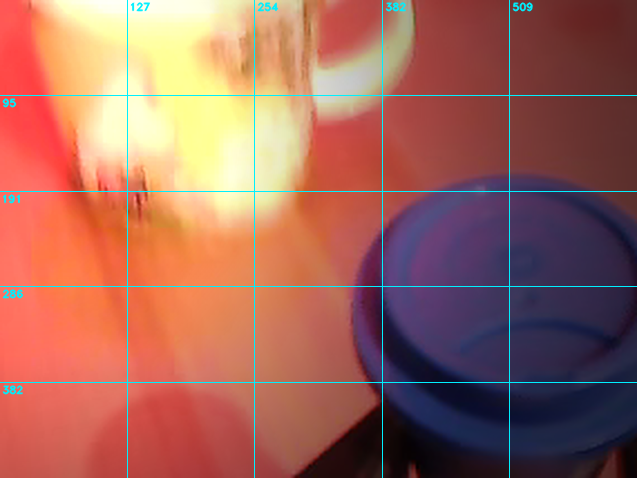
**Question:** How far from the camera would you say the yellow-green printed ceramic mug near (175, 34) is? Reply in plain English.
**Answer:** Somewhere near 25.6 cm.

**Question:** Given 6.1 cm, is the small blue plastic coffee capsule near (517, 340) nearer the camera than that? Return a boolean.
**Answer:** false

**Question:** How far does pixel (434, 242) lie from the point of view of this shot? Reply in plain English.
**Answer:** Around 10.5 cm.

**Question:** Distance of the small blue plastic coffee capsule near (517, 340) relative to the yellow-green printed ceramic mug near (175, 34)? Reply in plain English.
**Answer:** 17.9 cm

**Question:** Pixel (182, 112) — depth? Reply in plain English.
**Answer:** Somewhere near 27.5 cm.

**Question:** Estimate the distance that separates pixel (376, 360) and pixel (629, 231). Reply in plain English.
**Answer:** Around 3.0 cm, point to point.

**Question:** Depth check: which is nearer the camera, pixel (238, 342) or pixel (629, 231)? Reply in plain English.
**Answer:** Pixel (629, 231) sits closer.

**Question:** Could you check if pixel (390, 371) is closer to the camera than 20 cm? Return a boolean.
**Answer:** true

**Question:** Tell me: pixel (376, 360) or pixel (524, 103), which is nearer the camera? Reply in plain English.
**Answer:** Pixel (376, 360) is closest.

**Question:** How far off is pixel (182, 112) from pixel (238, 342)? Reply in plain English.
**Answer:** I'd say 6.4 cm.

